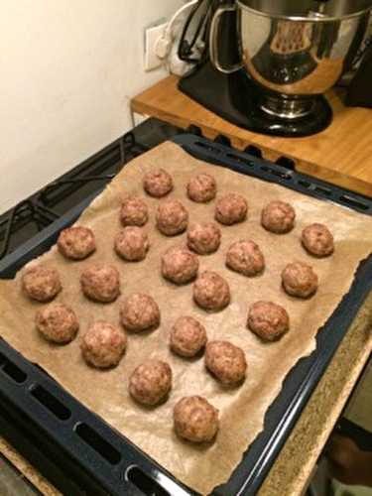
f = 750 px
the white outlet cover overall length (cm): 9
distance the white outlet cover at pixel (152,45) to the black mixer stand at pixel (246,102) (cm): 21
